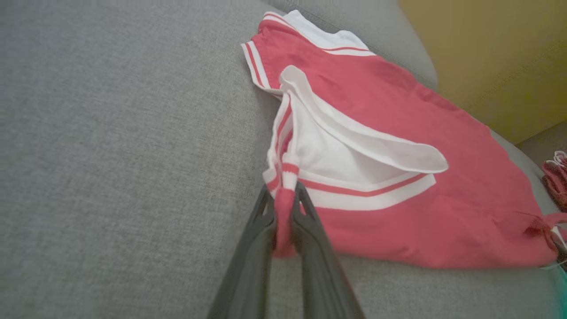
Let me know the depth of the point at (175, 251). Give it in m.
0.102 meters.

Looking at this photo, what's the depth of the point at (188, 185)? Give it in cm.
11.7 centimeters.

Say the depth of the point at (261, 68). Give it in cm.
17.9 centimeters.

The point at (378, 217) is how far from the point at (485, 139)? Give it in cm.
33.0 centimeters.

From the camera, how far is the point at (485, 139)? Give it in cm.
33.1 centimeters.

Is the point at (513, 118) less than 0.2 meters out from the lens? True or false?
False.

